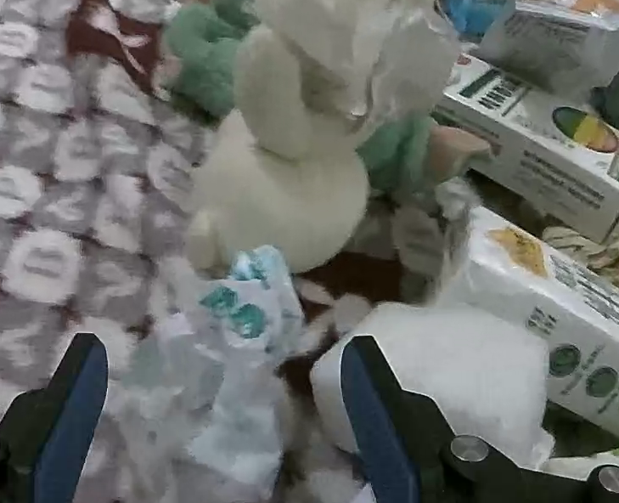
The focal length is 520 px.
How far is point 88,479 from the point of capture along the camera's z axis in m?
0.122

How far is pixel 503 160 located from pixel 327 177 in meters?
0.092

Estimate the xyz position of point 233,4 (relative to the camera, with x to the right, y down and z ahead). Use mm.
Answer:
(-29, -102, 199)

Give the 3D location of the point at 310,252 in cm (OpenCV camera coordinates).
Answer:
(0.0, 0.0, 15.7)

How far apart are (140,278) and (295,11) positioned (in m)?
0.094

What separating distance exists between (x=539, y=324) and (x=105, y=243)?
5.44 inches

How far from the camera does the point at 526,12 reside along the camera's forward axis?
162mm

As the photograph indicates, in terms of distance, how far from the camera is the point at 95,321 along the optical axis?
146 mm

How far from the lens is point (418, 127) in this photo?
182 millimetres

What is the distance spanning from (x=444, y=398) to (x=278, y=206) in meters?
0.068

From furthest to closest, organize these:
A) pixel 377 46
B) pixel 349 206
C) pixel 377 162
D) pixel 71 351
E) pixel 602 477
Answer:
pixel 377 162
pixel 349 206
pixel 377 46
pixel 71 351
pixel 602 477

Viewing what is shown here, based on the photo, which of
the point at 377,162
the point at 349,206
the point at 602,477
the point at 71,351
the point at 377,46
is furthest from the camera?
the point at 377,162

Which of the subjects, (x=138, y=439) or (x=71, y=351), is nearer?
(x=71, y=351)

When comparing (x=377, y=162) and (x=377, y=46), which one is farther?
(x=377, y=162)

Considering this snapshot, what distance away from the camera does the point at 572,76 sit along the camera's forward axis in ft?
0.639

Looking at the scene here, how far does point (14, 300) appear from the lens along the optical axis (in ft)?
0.458

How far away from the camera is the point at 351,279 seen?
185 mm

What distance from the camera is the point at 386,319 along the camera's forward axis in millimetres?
140

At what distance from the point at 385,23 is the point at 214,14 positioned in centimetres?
10.5

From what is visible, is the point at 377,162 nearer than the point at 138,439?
No

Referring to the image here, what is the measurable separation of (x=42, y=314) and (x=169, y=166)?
72 millimetres

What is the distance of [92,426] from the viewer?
0.318 ft

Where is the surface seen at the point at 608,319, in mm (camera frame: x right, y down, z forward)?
(97, 23, 148)
